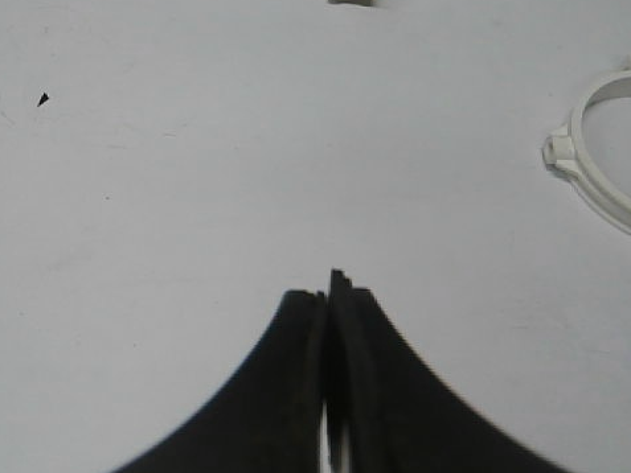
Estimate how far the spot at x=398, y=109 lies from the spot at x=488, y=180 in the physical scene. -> 0.073 metres
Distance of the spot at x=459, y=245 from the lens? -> 0.361 metres
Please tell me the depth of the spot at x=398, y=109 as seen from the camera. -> 0.406 metres
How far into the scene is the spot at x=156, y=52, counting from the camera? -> 0.412 metres
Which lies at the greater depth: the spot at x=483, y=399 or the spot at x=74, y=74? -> the spot at x=74, y=74
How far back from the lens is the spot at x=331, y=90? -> 0.409 metres
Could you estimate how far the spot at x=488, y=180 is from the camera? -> 0.385 metres
